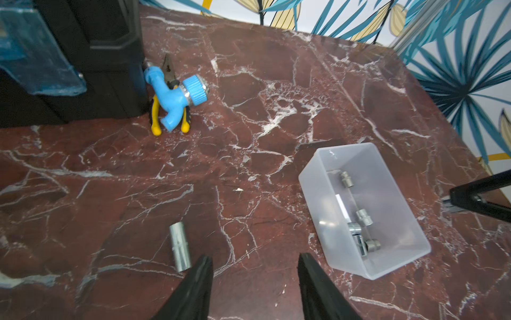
(1) To drag the short socket at (x=364, y=218) away from the centre of the photo, which way should it be pulled, left or right?
Solution: Right.
(2) Is the right half of the image free of the short socket at (x=364, y=218)?
Solution: No.
